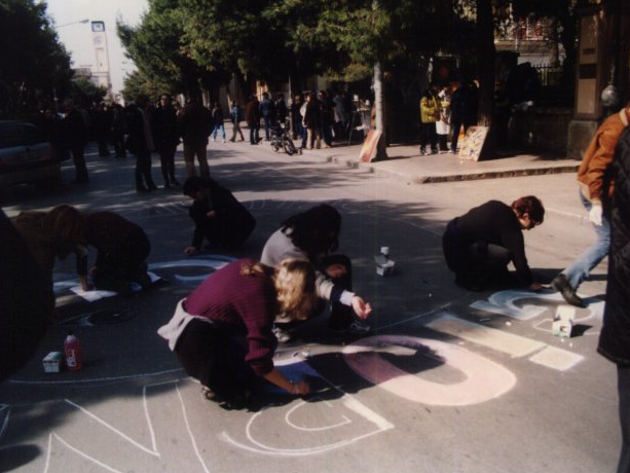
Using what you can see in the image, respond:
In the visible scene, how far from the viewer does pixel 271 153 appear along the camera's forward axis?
19293mm

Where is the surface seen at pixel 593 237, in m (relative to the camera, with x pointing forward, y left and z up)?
(7.73, -3.46, -0.01)

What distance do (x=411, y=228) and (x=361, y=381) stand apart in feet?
14.7

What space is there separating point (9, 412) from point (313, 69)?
21118 mm

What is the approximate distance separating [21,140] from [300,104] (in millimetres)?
10465

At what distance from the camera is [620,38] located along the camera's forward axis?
41.5ft

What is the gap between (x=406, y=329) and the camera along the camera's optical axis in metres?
4.96

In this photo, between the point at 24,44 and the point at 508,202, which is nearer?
the point at 508,202

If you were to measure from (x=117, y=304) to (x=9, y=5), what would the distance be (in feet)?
115

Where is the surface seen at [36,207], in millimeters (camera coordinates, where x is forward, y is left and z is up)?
(11680, 5195, 547)

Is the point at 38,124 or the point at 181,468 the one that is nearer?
the point at 181,468

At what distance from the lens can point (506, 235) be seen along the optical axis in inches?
213

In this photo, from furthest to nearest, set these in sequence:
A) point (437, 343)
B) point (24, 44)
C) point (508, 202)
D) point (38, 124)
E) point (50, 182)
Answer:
point (24, 44)
point (38, 124)
point (50, 182)
point (508, 202)
point (437, 343)

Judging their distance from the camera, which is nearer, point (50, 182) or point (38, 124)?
point (50, 182)

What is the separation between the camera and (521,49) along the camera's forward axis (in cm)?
3667

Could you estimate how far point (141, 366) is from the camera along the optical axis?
4.49 meters

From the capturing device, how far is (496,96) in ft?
54.0

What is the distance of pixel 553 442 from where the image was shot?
3298mm

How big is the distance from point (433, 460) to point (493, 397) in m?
0.82

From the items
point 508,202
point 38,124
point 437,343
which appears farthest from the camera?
point 38,124

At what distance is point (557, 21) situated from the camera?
17.2 m

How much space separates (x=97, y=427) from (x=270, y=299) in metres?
1.30

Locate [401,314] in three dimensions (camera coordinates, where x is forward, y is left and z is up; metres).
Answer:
(5.30, -0.73, -0.66)
